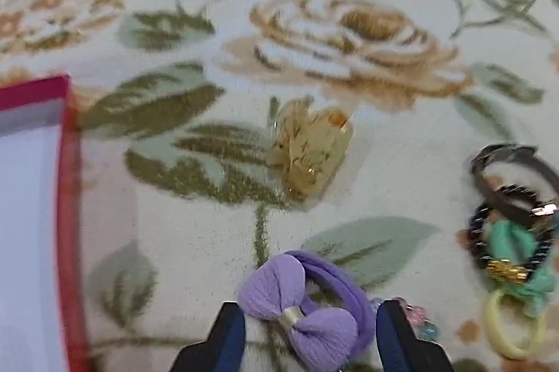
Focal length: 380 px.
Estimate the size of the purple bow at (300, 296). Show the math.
Physical span ≈ 5.0 cm
Opposite edges: (263, 264), (360, 350)
Span in the image = √((360 − 263)² + (350 − 264)²) = 130 px
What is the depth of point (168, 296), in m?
0.14
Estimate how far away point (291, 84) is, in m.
0.20
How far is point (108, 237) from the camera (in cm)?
14.8
